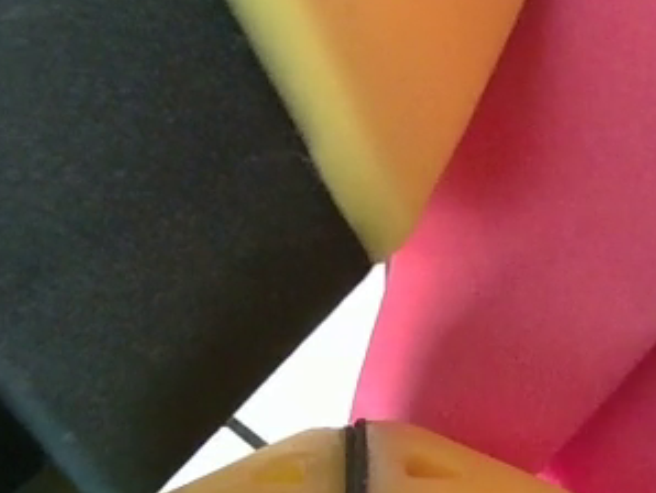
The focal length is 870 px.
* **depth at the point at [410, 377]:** 0.116 m
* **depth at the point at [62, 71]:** 0.057 m
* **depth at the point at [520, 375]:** 0.100 m
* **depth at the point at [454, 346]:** 0.108 m
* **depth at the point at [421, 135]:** 0.071 m
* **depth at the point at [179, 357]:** 0.070 m
